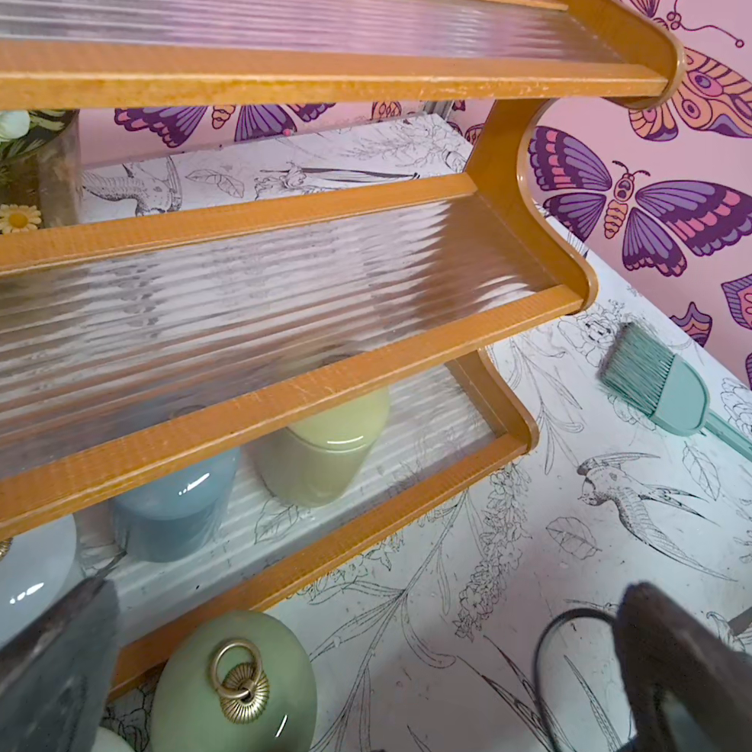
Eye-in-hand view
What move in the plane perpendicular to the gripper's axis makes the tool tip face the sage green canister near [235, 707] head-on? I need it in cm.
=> 6.0cm to the left, then 15.6cm down
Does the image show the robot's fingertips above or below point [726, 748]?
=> above
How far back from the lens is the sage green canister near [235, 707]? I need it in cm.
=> 22.5cm
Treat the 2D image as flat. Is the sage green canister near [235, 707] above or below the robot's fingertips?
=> below
